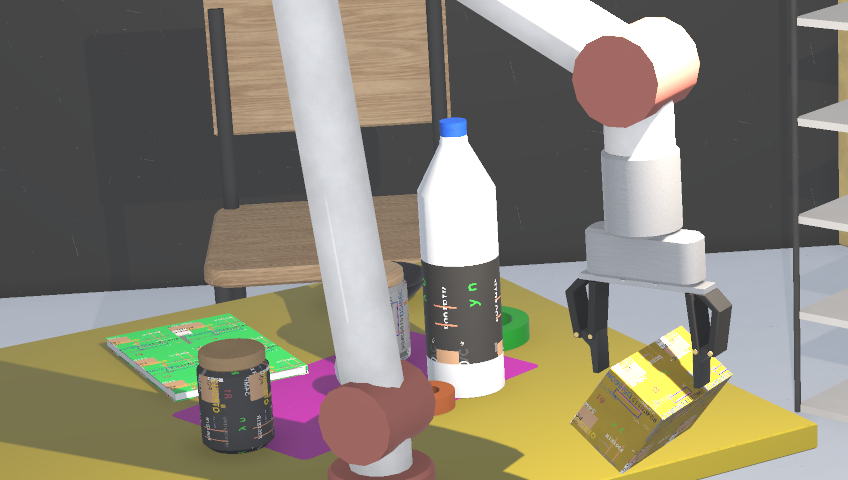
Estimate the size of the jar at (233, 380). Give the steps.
Physical span ≈ 12.3 cm
Edge pixels: (230, 339), (239, 453)
Apparent span = √((239 - 230)² + (453 - 339)²) = 114 px
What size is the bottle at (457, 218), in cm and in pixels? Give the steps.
Physical span ≈ 31.6 cm
Edge pixels: (452, 118), (467, 397)
Apparent span = √((467 - 452)² + (397 - 118)²) = 279 px
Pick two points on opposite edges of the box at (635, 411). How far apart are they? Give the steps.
Physical span ≈ 12.9 cm
Edge pixels: (597, 450), (692, 355)
Apparent span = √((692 - 597)² + (450 - 355)²) = 134 px
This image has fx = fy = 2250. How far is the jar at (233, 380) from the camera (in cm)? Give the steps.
Depth = focal length × physical span / apparent span = 2250 × 12.3 / 114 = 242.8 cm
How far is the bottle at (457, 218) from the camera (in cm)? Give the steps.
Depth = focal length × physical span / apparent span = 2250 × 31.6 / 279 = 254.8 cm
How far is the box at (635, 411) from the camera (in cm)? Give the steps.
Depth = focal length × physical span / apparent span = 2250 × 12.9 / 134 = 216.6 cm
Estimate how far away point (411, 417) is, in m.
2.22
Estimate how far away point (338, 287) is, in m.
2.19
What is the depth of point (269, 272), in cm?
363.3
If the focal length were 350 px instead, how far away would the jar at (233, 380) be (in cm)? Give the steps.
Depth = focal length × physical span / apparent span = 350 × 12.3 / 114 = 37.8 cm
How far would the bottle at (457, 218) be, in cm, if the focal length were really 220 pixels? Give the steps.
Depth = focal length × physical span / apparent span = 220 × 31.6 / 279 = 24.9 cm
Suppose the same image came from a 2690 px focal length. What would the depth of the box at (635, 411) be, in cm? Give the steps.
Depth = focal length × physical span / apparent span = 2690 × 12.9 / 134 = 259.0 cm
